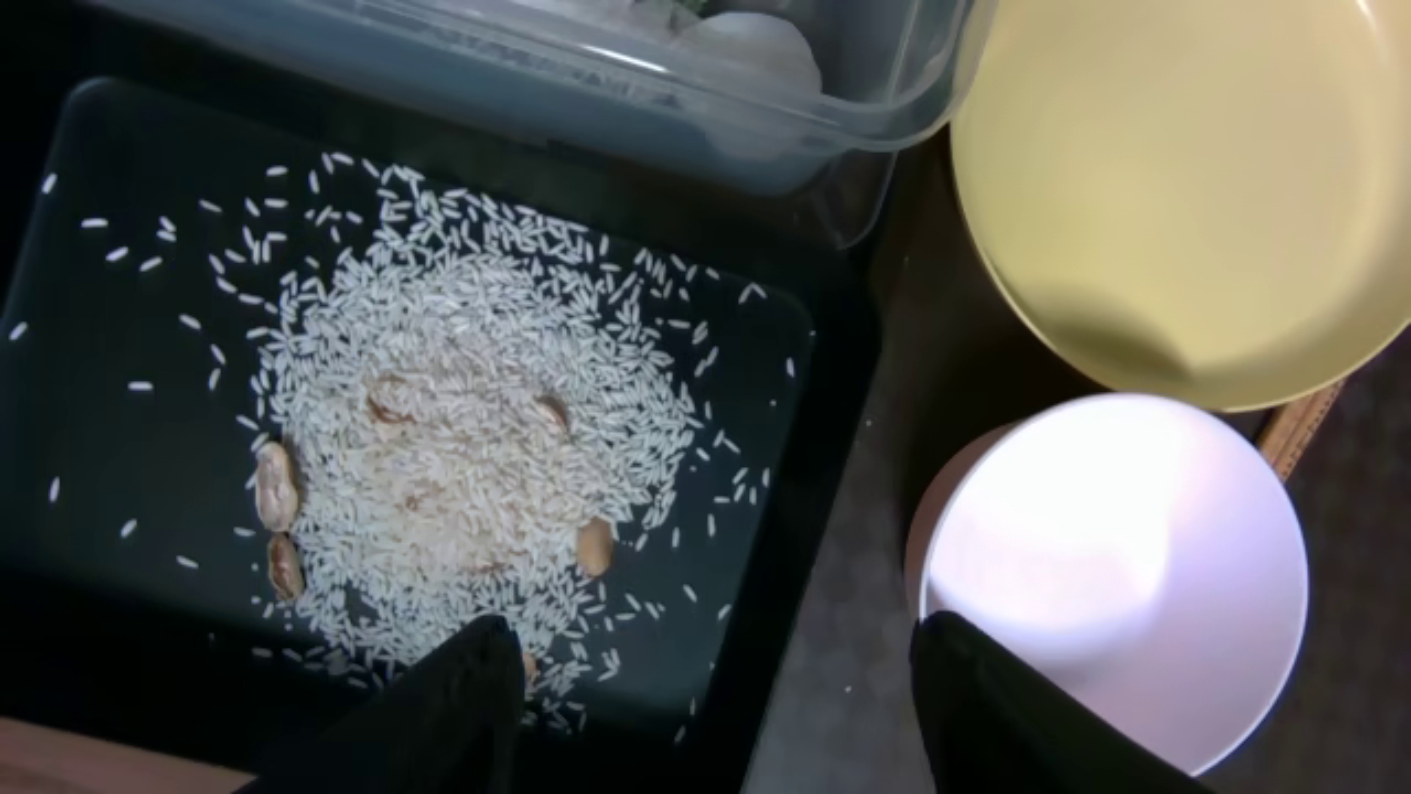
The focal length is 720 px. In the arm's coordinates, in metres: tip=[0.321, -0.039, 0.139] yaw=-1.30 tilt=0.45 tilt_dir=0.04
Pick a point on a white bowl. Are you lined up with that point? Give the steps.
White bowl: pixel (1105, 541)
Where the gripper would land: (660, 491)
Error right in the image ≈ 0.154 m
Error up in the image ≈ -0.017 m
Image right, in the arm's axes = (cos(yaw), sin(yaw)) = (cos(-1.30), sin(-1.30)) = (0.267, -0.964)
Image up, in the arm's axes = (-sin(yaw), cos(yaw)) = (0.964, 0.267)
Move = error right · image right + error up · image up = 0.154 · (0.267, -0.964) + (-0.017) · (0.964, 0.267) = (0.025, -0.153) m
New position = tip + move = (0.321, -0.039) + (0.025, -0.153) = (0.346, -0.192) m
Length of the move = √(0.025² + (-0.153)²) = 0.155 m
Lined up (within 0.02 m)? 0.155 ≥ 0.02, so no
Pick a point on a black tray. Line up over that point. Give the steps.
Black tray: pixel (120, 662)
Where the gripper would land: (660, 491)
Error right in the image ≈ -0.169 m
Error up in the image ≈ -0.053 m
Image right, in the arm's axes = (cos(yaw), sin(yaw)) = (cos(-1.30), sin(-1.30)) = (0.267, -0.964)
Image up, in the arm's axes = (-sin(yaw), cos(yaw)) = (0.964, 0.267)
Move = error right · image right + error up · image up = -0.169 · (0.267, -0.964) + (-0.053) · (0.964, 0.267) = (-0.096, 0.149) m
New position = tip + move = (0.321, -0.039) + (-0.096, 0.149) = (0.225, 0.110) m
Length of the move = √((-0.096)² + 0.149²) = 0.177 m
Lined up before moving (within 0.02 m)? 0.177 ≥ 0.02, so no
